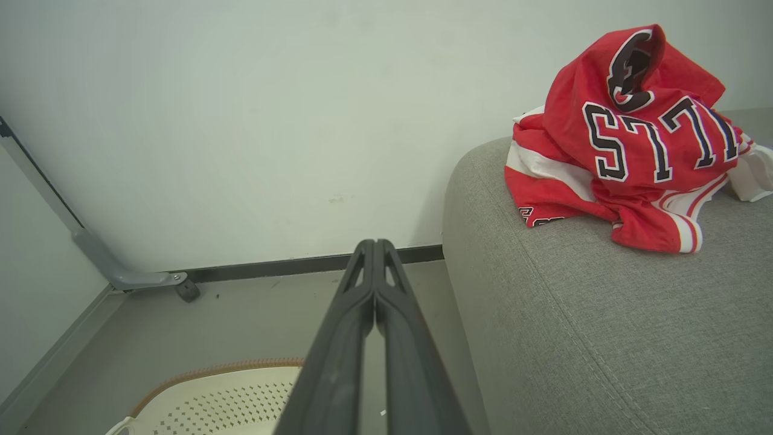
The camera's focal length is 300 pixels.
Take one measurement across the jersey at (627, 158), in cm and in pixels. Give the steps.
True size ~ 20.2 cm
Opposite edges: (559, 72), (699, 249)
Size in the image = sqrt((699 - 559)**2 + (249 - 72)**2) = 226 px
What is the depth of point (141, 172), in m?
0.64
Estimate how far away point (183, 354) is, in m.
0.65
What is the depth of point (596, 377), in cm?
20.2
